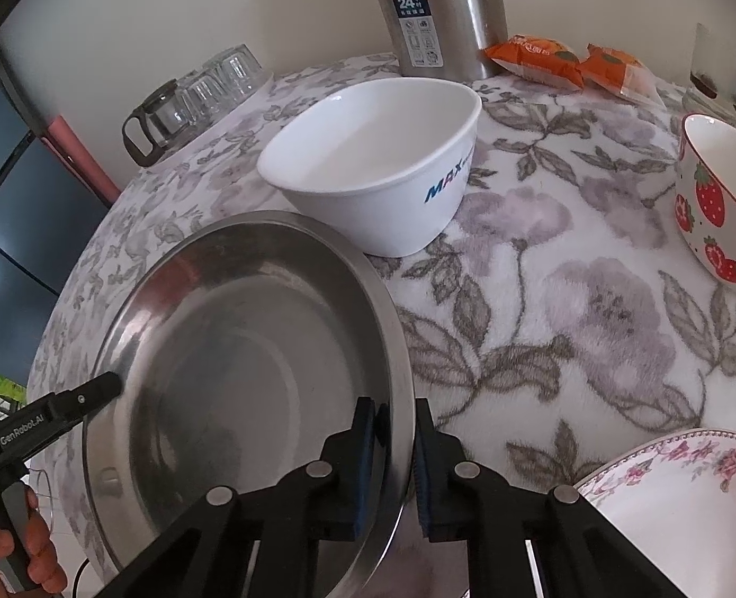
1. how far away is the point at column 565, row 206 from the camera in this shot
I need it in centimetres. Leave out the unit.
15.8
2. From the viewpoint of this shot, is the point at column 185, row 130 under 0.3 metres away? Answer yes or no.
No
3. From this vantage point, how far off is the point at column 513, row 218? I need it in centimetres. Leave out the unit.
16.5
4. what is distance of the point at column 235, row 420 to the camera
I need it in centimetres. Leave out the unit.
15.7
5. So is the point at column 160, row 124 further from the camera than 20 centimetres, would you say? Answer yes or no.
Yes
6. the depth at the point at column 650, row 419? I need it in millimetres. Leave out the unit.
92
